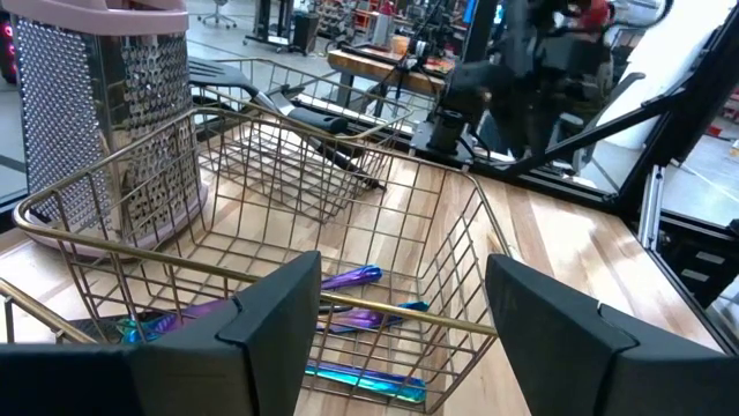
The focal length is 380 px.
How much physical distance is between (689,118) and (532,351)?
761mm

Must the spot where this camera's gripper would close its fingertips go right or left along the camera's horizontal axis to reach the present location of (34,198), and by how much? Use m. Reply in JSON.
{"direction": "left", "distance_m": 0.190}

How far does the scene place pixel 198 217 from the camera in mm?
419

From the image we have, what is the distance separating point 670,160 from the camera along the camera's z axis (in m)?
0.661

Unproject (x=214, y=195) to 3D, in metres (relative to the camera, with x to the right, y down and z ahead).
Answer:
(-0.198, -0.019, 0.469)

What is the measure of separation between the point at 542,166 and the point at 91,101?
779 millimetres

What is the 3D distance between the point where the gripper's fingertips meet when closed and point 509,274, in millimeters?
30

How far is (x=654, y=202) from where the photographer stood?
0.648m

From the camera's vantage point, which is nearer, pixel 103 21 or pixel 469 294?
pixel 103 21

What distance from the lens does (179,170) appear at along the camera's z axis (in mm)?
364

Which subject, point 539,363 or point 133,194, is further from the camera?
point 133,194

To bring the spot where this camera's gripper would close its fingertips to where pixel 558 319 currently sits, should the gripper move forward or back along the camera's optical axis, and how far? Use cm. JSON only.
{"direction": "back", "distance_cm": 3.7}

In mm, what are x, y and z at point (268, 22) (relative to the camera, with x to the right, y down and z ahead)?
(-1275, -2313, 4568)

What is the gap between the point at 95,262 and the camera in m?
0.319

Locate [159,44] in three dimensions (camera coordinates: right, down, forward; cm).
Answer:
(-17.3, -13.5, 30.1)

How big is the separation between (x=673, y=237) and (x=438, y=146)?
0.486 m

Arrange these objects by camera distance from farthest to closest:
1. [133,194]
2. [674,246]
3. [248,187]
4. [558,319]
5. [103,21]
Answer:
[674,246] → [248,187] → [133,194] → [103,21] → [558,319]

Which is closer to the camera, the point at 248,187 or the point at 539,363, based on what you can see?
the point at 539,363

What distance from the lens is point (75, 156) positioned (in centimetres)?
28.2

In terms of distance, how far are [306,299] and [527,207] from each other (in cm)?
64.8

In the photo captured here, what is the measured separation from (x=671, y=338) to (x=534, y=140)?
0.443m

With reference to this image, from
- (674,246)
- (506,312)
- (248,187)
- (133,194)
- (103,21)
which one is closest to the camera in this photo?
(506,312)

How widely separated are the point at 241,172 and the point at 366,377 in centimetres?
36.4

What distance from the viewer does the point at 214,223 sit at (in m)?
0.419

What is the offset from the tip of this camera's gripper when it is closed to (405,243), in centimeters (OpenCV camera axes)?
(3.2, 2.2, 36.4)

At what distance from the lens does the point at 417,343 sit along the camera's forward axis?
1.092 ft

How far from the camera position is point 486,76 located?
433mm
